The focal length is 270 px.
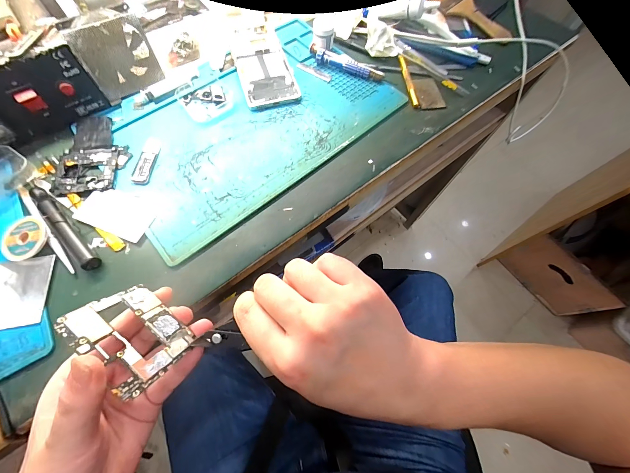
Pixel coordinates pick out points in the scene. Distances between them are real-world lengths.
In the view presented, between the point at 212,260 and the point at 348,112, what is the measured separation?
26.7 cm

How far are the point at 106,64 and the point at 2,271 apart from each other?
25.7 centimetres

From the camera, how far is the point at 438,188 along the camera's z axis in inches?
35.89

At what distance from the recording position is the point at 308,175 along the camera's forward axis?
32.5cm

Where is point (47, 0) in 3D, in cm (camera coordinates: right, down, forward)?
(-40.6, -35.9, 40.3)

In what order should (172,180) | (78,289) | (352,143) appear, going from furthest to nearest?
(352,143) → (172,180) → (78,289)

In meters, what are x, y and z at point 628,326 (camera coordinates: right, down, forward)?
(1.013, 0.291, 0.856)

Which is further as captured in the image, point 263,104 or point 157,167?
point 263,104

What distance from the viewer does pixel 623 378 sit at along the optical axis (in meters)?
0.198

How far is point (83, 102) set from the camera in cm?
32.5

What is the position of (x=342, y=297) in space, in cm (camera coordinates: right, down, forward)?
(1.6, 3.6, 15.5)

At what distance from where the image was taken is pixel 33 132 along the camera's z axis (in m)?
0.319

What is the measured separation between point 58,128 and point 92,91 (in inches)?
2.53

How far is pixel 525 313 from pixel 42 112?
1.489 m

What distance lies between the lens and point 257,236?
0.291m

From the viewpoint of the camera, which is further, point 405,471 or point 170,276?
point 405,471

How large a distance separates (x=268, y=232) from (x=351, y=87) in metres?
0.259

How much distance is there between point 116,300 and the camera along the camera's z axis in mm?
188

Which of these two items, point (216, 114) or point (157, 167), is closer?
point (157, 167)

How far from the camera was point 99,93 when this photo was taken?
0.330 metres

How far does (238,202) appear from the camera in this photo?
12.01 inches

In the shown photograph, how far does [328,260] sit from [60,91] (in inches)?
14.65

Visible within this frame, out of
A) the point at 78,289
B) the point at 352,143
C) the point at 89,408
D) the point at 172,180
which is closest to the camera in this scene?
the point at 89,408
